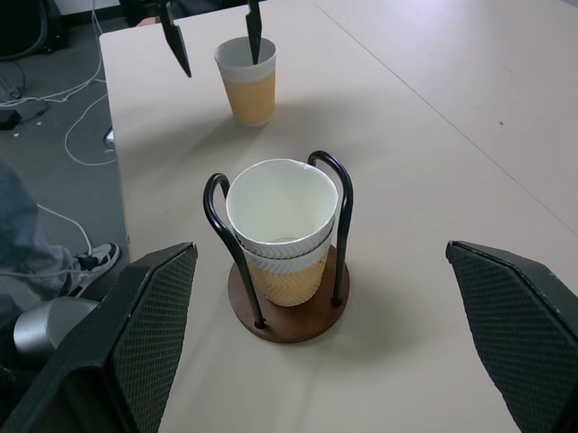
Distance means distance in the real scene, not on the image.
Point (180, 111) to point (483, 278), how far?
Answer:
47.1 centimetres
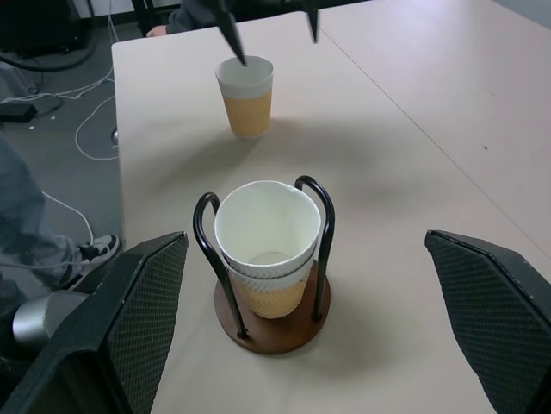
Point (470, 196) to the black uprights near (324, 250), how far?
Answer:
26.0 centimetres
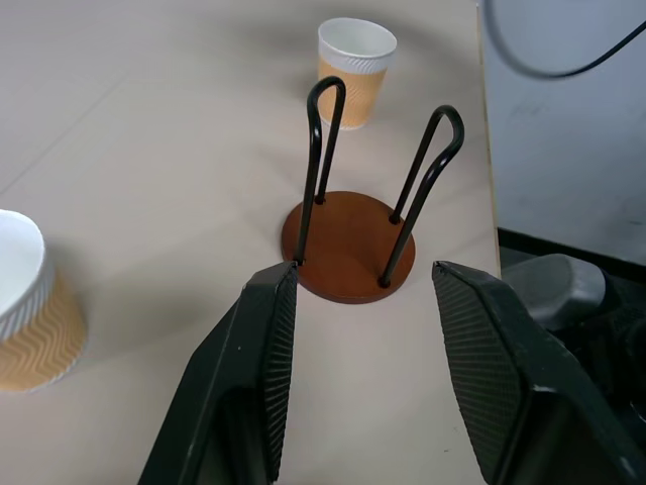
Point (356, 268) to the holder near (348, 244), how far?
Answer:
2.2 centimetres
